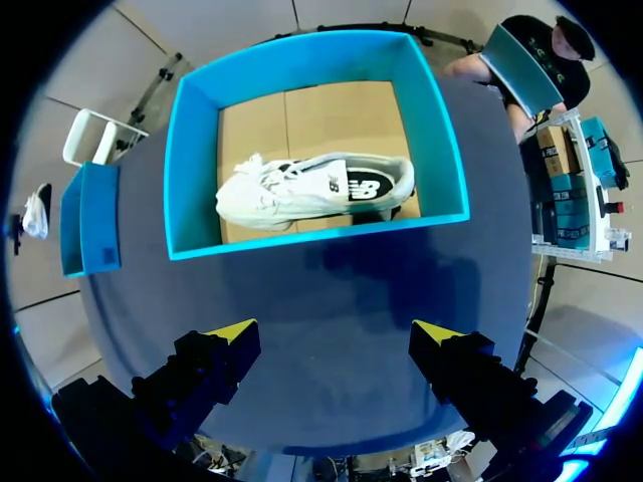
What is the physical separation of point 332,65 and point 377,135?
6.07 inches

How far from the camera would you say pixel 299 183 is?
24.6cm

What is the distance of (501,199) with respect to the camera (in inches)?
13.18

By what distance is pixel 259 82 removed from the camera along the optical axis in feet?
0.908

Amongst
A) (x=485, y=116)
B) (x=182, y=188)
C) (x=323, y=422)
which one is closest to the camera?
(x=182, y=188)

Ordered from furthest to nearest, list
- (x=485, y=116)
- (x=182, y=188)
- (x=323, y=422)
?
1. (x=323, y=422)
2. (x=485, y=116)
3. (x=182, y=188)

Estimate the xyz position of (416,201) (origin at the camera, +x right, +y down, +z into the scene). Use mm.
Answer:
(140, -79, 340)

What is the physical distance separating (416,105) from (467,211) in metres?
0.188

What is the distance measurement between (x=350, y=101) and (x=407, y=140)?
0.417 feet

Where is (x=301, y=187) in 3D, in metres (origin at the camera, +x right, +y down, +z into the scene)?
(-0.040, -0.072, 0.245)

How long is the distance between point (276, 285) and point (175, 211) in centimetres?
21.0

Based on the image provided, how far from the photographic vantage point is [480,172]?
0.332m

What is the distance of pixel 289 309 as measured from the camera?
359 mm

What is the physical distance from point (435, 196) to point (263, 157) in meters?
0.289

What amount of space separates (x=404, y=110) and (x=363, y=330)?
1.324 feet

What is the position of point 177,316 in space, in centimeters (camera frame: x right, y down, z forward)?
(-36.3, 16.1, 36.7)

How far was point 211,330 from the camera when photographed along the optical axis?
36.8 centimetres

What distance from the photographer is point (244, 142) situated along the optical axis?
331 millimetres

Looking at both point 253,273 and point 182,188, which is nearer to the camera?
point 182,188

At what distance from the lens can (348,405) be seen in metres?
0.377

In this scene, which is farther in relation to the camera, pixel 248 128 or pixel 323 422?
pixel 323 422

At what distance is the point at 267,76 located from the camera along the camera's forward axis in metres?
0.266

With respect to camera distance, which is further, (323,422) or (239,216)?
(323,422)
